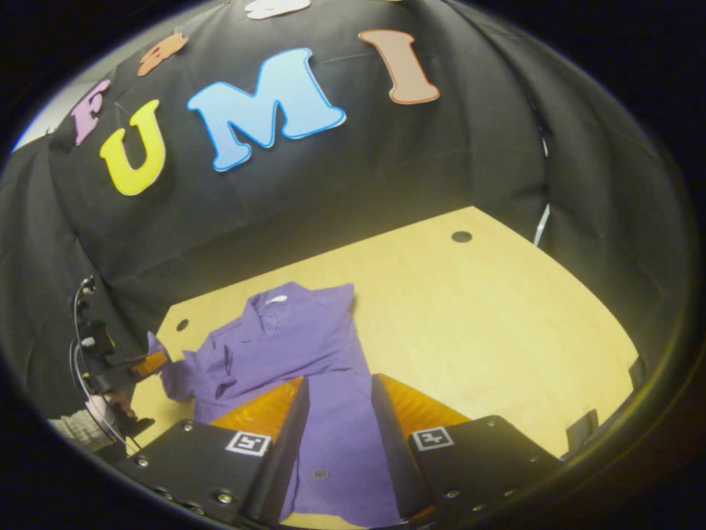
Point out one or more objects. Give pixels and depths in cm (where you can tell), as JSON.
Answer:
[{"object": "table", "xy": [489, 330], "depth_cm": 32.5}, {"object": "lifted sleeve", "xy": [173, 372]}, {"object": "shirt", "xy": [298, 353], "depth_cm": 38.8}]

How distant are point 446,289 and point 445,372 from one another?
195 millimetres

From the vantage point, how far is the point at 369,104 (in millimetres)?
451

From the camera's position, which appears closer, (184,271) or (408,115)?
(408,115)

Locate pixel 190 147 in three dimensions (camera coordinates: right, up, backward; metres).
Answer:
(-0.409, 0.351, -0.430)

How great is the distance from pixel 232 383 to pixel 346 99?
2.386 ft

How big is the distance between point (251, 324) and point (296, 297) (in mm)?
130

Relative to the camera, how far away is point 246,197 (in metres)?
0.541

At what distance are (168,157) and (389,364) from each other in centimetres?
75.2

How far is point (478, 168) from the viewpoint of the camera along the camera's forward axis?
23.39 inches

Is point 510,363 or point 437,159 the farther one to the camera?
point 437,159

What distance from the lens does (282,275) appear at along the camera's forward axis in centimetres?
64.7

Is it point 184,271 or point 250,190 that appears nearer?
point 250,190

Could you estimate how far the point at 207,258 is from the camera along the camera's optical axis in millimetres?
620

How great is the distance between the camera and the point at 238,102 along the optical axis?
1.262 ft

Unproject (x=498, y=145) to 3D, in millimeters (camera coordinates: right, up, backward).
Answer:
(447, 407, -523)

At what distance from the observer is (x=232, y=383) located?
0.336 metres

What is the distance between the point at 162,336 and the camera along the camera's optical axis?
1.708ft
